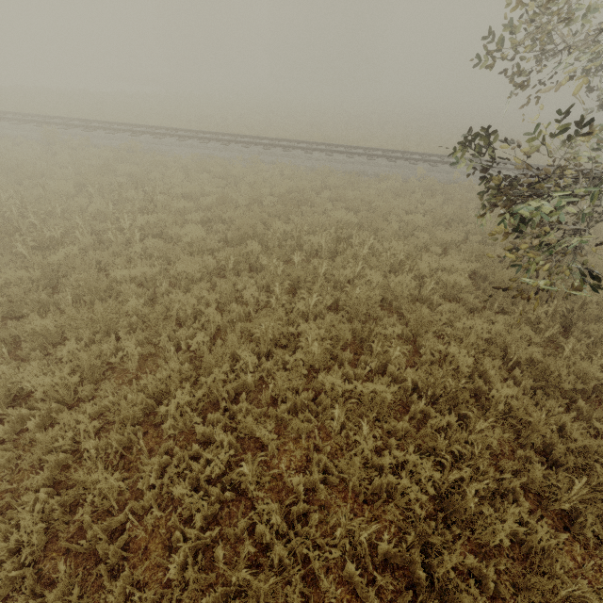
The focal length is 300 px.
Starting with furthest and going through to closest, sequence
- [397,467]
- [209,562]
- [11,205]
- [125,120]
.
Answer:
[125,120]
[11,205]
[397,467]
[209,562]

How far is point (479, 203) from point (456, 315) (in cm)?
856

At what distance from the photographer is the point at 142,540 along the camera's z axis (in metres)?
3.35

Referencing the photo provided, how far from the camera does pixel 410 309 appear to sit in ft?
20.4

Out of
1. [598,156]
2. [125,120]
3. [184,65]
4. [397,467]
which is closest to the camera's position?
[397,467]

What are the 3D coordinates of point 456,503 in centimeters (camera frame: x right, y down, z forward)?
(182, 237, 354)

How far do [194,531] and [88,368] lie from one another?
300 cm

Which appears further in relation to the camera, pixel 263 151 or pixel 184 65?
pixel 184 65

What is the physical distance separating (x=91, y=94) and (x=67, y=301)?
32.5m

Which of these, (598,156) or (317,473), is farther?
(598,156)

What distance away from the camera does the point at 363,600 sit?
10.2ft

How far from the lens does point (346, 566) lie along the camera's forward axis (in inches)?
123

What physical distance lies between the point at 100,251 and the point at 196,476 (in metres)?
6.37

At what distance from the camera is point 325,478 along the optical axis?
12.8ft

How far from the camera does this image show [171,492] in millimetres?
3734

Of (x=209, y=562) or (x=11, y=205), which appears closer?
(x=209, y=562)

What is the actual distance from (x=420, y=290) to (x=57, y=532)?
25.1ft

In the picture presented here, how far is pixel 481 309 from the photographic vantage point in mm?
7230
